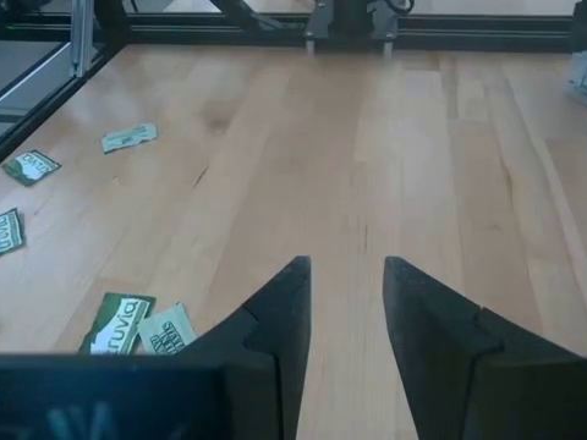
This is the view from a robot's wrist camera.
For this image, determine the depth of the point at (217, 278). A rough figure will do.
About 31 cm.

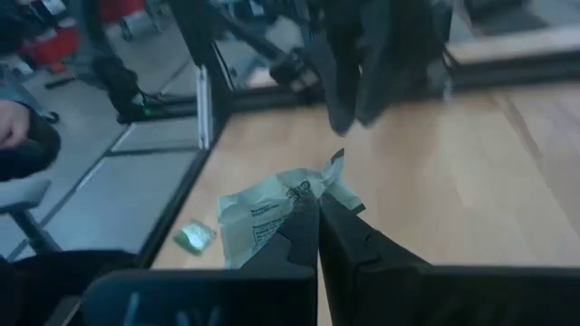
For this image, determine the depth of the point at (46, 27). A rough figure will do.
About 335 cm.

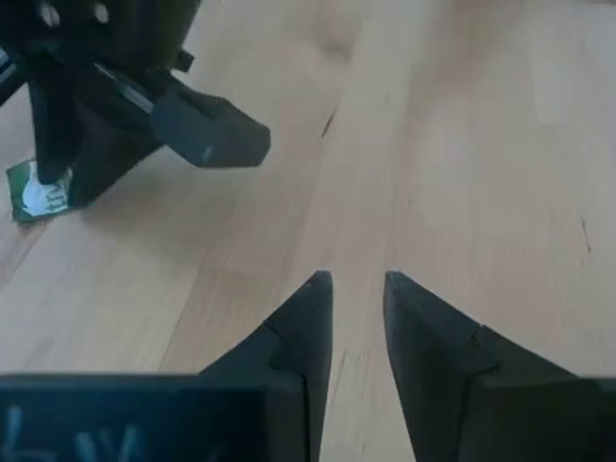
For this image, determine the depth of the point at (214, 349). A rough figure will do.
About 20 cm.

